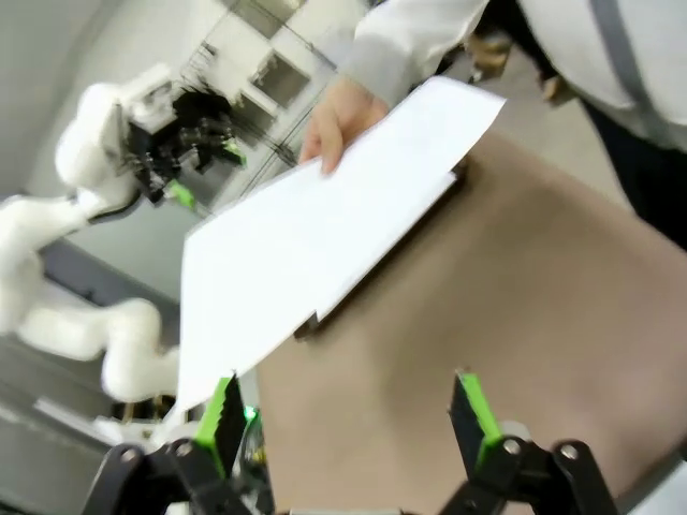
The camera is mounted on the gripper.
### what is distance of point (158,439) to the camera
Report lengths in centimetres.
115.9 cm

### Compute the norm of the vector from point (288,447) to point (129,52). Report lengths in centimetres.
405.3 cm

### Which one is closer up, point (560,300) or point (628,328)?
Point (628,328)

